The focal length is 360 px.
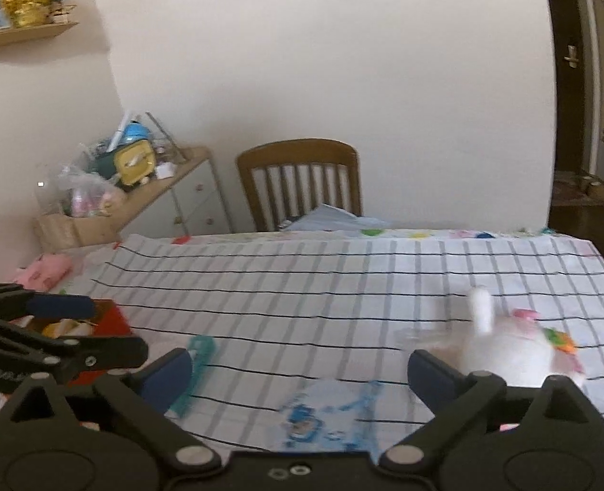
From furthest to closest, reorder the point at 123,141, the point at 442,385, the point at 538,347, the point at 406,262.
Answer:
the point at 123,141 > the point at 406,262 > the point at 538,347 > the point at 442,385

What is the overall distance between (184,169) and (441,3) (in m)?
1.037

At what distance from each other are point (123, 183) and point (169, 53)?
1.757ft

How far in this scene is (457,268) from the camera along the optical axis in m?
0.474

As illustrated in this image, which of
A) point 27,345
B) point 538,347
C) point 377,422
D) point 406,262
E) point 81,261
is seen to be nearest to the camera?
point 27,345

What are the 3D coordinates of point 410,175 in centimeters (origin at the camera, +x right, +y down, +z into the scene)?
(38.6, -25.5, 121.8)

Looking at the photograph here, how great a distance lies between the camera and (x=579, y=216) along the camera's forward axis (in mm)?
1872

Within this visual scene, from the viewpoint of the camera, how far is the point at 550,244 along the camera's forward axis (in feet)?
1.538

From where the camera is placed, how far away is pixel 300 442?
0.935ft

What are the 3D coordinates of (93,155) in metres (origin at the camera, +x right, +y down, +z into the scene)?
(-0.718, -0.324, 1.056)

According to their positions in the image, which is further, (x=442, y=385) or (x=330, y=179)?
(x=330, y=179)

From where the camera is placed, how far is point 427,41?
967 mm

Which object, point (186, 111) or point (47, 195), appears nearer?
point (47, 195)

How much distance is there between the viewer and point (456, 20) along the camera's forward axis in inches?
35.56

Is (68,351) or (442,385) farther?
(68,351)

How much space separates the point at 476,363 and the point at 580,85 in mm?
2990

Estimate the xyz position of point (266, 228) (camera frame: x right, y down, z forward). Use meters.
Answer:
(-0.138, -0.067, 1.393)

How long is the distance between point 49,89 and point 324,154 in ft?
3.230

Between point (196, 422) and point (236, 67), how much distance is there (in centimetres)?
115.8

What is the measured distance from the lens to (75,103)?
3.375 ft

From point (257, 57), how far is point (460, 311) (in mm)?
1076

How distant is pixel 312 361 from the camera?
1.261ft

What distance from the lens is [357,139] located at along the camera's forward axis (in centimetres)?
119.7
